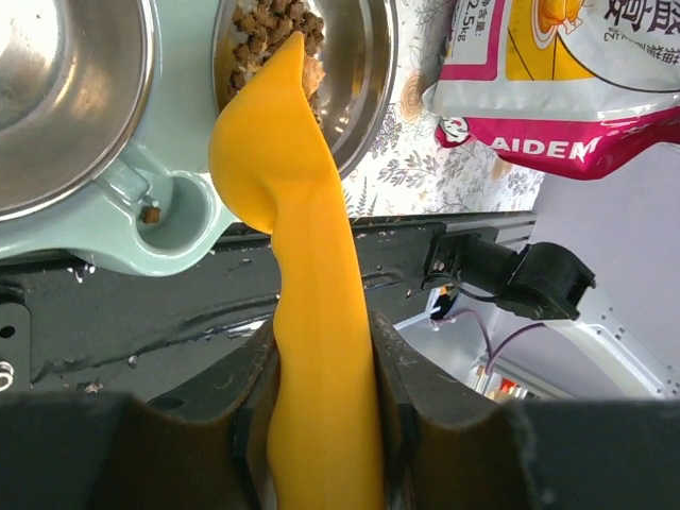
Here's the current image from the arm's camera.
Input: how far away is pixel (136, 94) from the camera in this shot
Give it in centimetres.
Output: 17 cm
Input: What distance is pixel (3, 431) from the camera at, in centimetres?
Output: 3 cm
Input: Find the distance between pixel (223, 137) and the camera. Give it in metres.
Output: 0.15 m
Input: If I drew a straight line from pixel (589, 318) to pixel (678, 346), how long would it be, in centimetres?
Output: 35 cm
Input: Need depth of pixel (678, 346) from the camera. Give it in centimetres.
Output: 73 cm
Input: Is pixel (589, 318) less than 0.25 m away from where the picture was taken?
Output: nope
